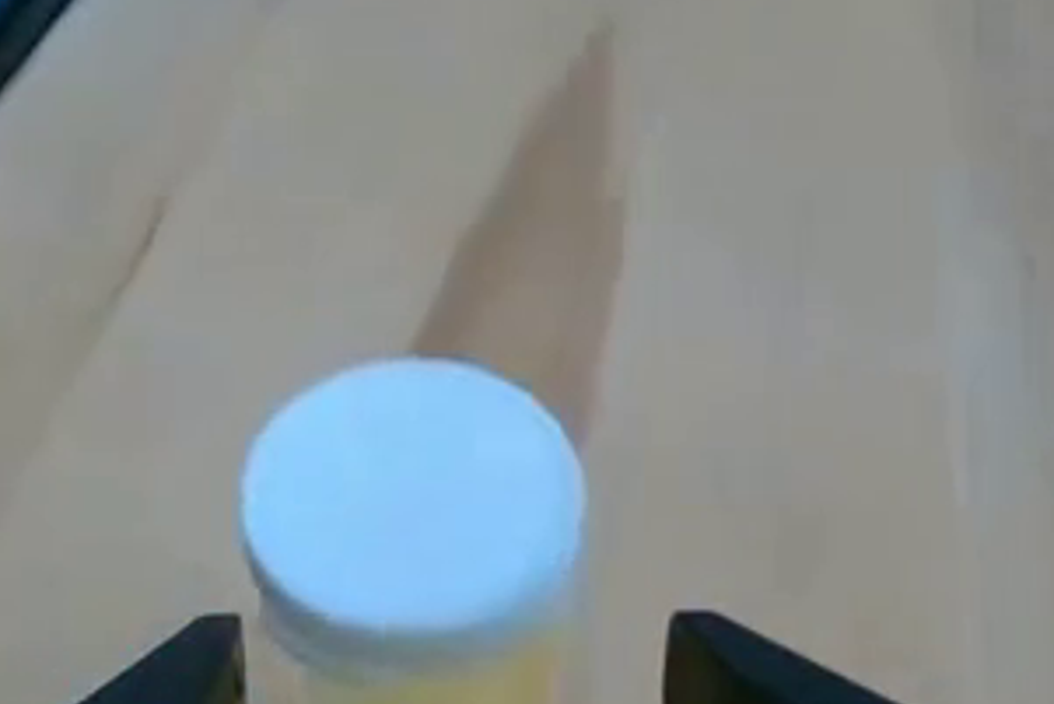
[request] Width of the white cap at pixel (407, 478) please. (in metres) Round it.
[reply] 0.03
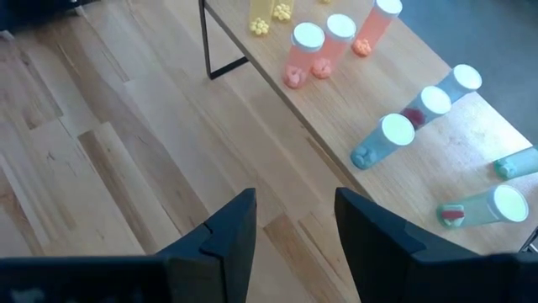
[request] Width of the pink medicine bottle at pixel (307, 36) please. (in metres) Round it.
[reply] 0.02
